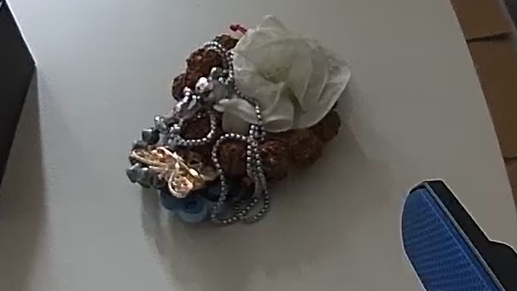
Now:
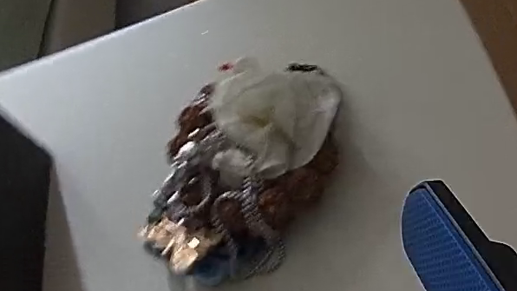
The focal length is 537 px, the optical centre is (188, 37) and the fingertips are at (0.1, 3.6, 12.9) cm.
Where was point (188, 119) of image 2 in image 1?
[200, 60]
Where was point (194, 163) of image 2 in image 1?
[205, 99]
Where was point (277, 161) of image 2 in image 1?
[284, 116]
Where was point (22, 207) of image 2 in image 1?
[2, 106]
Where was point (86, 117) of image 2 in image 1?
[78, 43]
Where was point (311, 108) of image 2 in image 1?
[324, 78]
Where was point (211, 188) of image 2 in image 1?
[215, 126]
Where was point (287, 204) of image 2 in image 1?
[286, 159]
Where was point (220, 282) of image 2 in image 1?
[200, 222]
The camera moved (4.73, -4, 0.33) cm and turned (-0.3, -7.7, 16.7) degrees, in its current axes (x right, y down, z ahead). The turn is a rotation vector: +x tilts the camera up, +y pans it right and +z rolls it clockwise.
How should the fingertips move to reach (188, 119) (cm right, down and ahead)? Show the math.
In image 1: (200, 60)
Lens distortion: small
With the camera's turn undone = (200, 60) rotated by (0.3, 7.7, -16.7) degrees = (278, 42)
Parallax in x = 278 - 188 = 90 px
Pixels from centre = 278 - 188 = 90 px
Depth = (focal length × move right - pixels from centre × move ahead) / parallax = (537 × 4.73 - 90 × 0.33) / 90 = (2540.01 - 29.7) / 90 = 2510.31 / 90 = 27.9 cm
Right of the camera = (x - centre x) × depth / focal length = (188 - 188) × 27.9 / 537 = 0.0 cm
Down from the camera = (y - centre y) × depth / focal length = (119 - 37) × 27.9 / 537 = 4.3 cm
Offset = (right, down, depth) - fingertips = (0.0, 4.3, 27.9) - (0.1, 3.6, 12.9) = (-0.1, 0.7, 15.0) cm
Is that point where the fingertips would close? no
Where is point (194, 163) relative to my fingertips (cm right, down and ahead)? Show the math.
In image 1: (205, 99)
Lens distortion: small
With the camera's turn undone = (205, 99) rotated by (0.3, 7.7, -16.7) degrees = (294, 79)
Parallax in x = 294 - 194 = 100 px
Pixels from centre = 294 - 188 = 106 px
Depth = (focal length × move right - pixels from centre × move ahead) / parallax = (537 × 4.73 - 106 × 0.33) / 100 = (2540.01 - 34.98) / 100 = 2505.03 / 100 = 25.1 cm
Right of the camera = (x - centre x) × depth / focal length = (194 - 188) × 25.1 / 537 = 0.3 cm
Down from the camera = (y - centre y) × depth / focal length = (163 - 37) × 25.1 / 537 = 5.9 cm
Offset = (right, down, depth) - fingertips = (0.3, 5.9, 25.1) - (0.1, 3.6, 12.9) = (0.2, 2.3, 12.2) cm
Is that point where the fingertips would close? no
